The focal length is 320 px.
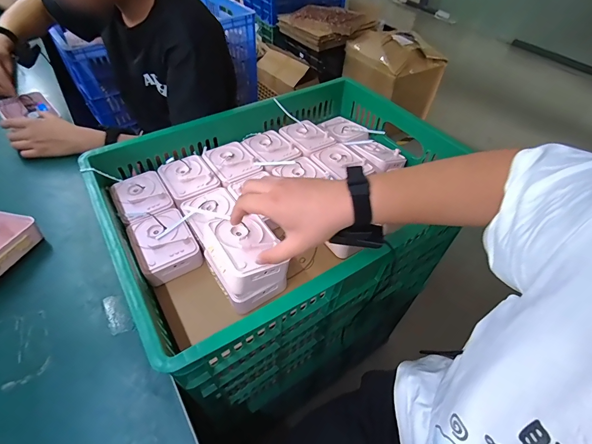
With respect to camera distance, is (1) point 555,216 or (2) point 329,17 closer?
(1) point 555,216

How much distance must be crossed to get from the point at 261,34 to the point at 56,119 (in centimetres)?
182.1

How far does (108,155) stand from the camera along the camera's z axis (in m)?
0.607

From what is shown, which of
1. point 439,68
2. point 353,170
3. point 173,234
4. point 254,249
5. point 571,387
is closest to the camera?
point 571,387

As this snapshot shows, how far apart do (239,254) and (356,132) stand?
0.508 metres

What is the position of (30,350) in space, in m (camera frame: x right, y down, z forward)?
(-0.354, 0.171, 0.419)

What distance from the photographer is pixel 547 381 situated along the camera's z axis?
0.230 m

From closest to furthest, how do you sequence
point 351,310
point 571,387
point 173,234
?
point 571,387 → point 173,234 → point 351,310

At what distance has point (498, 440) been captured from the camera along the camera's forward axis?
0.278m

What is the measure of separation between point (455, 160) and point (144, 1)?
2.285ft

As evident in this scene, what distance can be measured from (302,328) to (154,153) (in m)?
0.459

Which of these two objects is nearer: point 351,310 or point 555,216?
point 555,216

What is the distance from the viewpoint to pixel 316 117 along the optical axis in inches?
34.34

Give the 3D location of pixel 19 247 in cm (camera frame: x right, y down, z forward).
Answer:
(-43.9, 4.1, 49.9)

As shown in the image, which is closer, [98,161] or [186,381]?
[186,381]

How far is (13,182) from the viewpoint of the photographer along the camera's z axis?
0.633 m

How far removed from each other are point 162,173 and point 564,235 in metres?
0.647

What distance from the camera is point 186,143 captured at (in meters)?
0.682

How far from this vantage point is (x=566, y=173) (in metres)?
0.306

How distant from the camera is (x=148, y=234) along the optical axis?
55.4cm

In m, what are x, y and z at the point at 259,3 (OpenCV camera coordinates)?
(-0.241, -1.432, 2.085)

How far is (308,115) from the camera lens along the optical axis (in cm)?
89.4

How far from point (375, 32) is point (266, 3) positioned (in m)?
0.723
